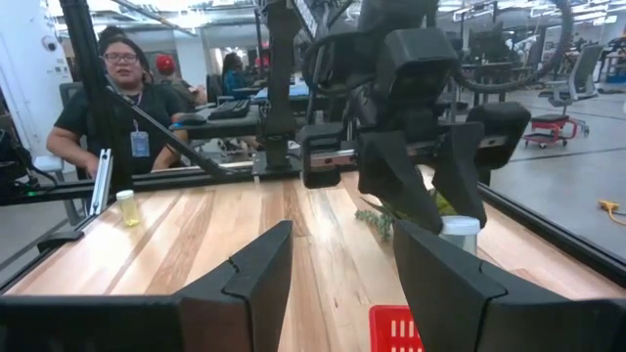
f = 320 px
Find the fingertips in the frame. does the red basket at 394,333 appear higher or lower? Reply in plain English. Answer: The red basket at 394,333 is lower in the frame.
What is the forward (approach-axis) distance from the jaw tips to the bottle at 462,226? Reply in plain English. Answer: Roughly 8.2 cm.
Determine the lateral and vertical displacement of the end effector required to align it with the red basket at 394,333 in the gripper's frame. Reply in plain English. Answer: It's 5.6 cm right and 15.6 cm down.
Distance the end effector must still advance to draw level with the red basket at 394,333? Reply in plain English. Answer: About 10.4 cm, forward only.
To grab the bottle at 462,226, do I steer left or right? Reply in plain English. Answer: The answer is right.
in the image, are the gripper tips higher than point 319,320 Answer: Yes.
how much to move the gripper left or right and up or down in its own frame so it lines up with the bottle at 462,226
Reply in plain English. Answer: Shift 8.3 cm right and 4.3 cm down.
